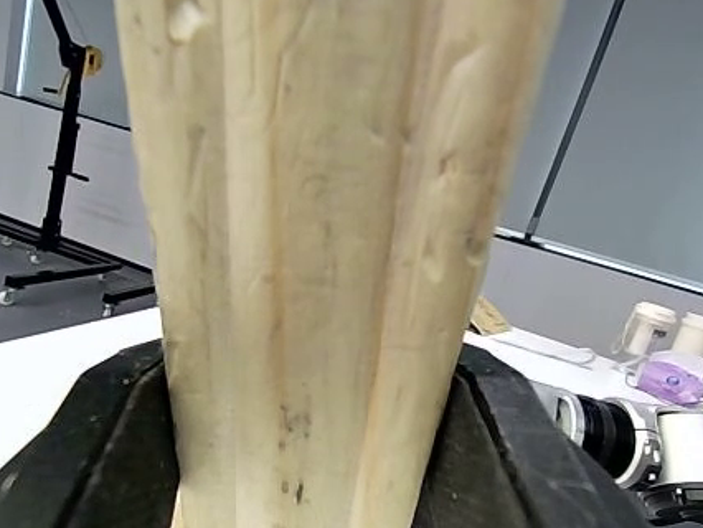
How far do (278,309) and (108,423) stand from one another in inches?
1.01

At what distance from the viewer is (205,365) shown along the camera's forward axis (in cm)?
6.6

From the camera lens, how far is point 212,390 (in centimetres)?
6.8

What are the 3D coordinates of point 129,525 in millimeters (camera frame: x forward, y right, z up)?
(60, -28, -33)

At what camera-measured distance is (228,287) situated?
0.202 ft

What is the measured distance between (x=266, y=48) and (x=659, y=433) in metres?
0.403

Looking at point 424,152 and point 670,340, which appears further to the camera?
point 670,340

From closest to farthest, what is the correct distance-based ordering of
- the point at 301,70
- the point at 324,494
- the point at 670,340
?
the point at 301,70 → the point at 324,494 → the point at 670,340

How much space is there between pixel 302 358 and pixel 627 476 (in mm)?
363

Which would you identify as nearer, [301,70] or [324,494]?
[301,70]

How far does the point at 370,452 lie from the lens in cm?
7.2

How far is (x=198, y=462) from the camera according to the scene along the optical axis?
7.5cm

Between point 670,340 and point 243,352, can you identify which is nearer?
point 243,352

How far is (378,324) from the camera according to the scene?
63mm

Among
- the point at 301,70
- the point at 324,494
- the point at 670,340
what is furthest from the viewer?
the point at 670,340

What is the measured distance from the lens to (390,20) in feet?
0.169

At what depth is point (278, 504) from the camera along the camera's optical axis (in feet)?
0.247

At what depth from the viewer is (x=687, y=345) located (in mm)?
1207

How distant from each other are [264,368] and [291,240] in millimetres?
19

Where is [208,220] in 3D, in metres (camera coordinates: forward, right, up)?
(0.059, -0.017, 0.005)

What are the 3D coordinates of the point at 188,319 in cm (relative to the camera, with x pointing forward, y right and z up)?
(6.4, -2.1, -0.7)

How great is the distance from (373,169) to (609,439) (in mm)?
363

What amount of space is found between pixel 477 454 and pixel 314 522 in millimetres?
31
